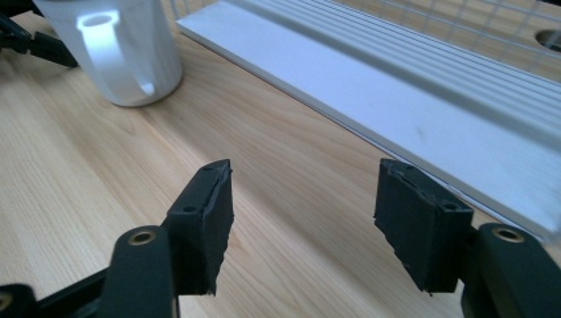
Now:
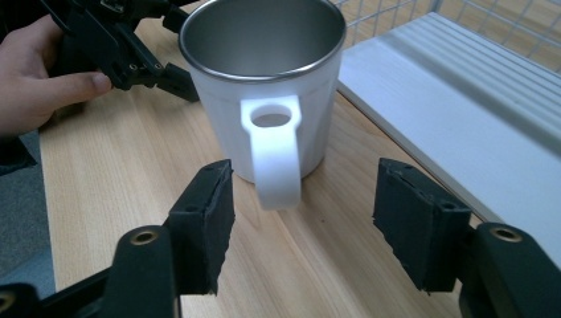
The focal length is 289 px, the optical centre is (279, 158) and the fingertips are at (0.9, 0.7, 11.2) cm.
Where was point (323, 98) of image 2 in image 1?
[145, 17]
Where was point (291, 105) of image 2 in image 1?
[112, 14]
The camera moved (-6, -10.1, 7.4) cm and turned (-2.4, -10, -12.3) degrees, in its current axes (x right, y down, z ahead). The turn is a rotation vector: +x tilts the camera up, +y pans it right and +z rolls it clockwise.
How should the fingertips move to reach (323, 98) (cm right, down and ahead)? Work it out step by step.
In image 1: (145, 17)
Lens distortion: small
With the camera's turn undone = (145, 17) rotated by (2.4, 10, 12.3) degrees = (232, -10)
Parallax in y = -10 - 98 = -108 px
Pixels from centre = -10 - 158 = -168 px
Depth = (focal length * move down - pixels from centre * move ahead) / parallax = (289 * (-10.1) - (-168) * 7.4) / (-108) = (-2918.9 - (-1243.2)) / (-108) = -1675.7 / (-108) = 15.5 cm
Right of the camera = (x - centre x) * depth / focal length = (323 - 279) * 15.5 / 289 = 2.4 cm
Down from the camera = (y - centre y) * depth / focal length = (98 - 158) * 15.5 / 289 = -3.2 cm
Offset = (right, down, depth) - fingertips = (2.4, -3.2, 15.5) - (0.9, 0.7, 11.2) = (1.5, -3.9, 4.3) cm
Is that point where the fingertips would close? no
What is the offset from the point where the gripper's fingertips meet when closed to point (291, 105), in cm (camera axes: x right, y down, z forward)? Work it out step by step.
In image 1: (112, 14)
Lens distortion: small
With the camera's turn undone = (112, 14) rotated by (2.4, 10, 12.3) degrees = (203, -16)
Parallax in y = -16 - 105 = -121 px
Pixels from centre = -16 - 158 = -174 px
Depth = (focal length * move down - pixels from centre * move ahead) / parallax = (289 * (-10.1) - (-174) * 7.4) / (-121) = (-2918.9 - (-1287.6)) / (-121) = -1631.3 / (-121) = 13.5 cm
Right of the camera = (x - centre x) * depth / focal length = (291 - 279) * 13.5 / 289 = 0.6 cm
Down from the camera = (y - centre y) * depth / focal length = (105 - 158) * 13.5 / 289 = -2.5 cm
Offset = (right, down, depth) - fingertips = (0.6, -2.5, 13.5) - (0.9, 0.7, 11.2) = (-0.3, -3.2, 2.3) cm
Is that point where the fingertips would close? no
